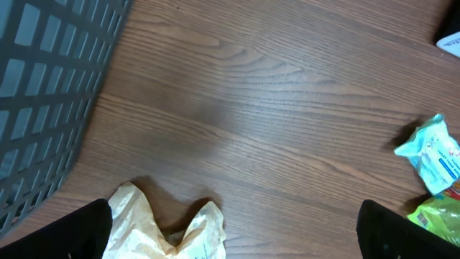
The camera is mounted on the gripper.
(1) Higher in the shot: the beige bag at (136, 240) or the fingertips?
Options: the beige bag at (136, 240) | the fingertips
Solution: the fingertips
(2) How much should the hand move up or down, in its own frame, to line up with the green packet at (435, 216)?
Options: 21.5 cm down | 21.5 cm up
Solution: 21.5 cm down
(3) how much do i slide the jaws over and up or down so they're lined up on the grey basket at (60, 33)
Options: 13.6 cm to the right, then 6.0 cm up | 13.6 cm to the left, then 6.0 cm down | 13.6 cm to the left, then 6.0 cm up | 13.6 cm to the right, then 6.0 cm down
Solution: 13.6 cm to the left, then 6.0 cm up
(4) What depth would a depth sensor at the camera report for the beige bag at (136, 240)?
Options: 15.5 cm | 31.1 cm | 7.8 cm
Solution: 31.1 cm
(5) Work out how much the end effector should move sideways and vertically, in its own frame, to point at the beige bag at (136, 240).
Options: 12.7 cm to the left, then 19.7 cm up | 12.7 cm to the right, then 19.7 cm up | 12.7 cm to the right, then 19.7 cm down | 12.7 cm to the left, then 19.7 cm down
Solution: 12.7 cm to the left, then 19.7 cm down
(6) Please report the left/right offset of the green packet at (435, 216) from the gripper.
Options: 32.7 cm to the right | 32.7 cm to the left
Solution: 32.7 cm to the right
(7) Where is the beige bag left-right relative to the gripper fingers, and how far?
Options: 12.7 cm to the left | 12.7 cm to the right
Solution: 12.7 cm to the left
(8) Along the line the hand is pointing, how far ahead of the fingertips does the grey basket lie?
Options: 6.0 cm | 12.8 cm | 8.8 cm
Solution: 12.8 cm
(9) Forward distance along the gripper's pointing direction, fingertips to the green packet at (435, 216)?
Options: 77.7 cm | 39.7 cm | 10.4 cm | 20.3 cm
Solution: 20.3 cm
